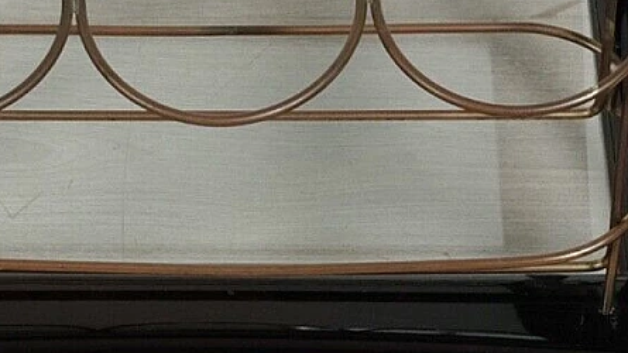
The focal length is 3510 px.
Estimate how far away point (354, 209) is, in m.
1.410
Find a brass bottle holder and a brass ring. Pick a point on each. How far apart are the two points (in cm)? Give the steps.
Brass bottle holder: at (140, 105), depth ≈ 130.7 cm
Brass ring: at (219, 116), depth ≈ 128.5 cm
Difference across the image ≈ 3.0 cm
Depth difference = 130.7 - 128.5 = 2.2 cm
Straight-line distance = √(difference across the image² + depth difference²) = √(3.0² + 2.2²) = 3.7 cm
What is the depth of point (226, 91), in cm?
159.0
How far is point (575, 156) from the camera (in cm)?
140.7
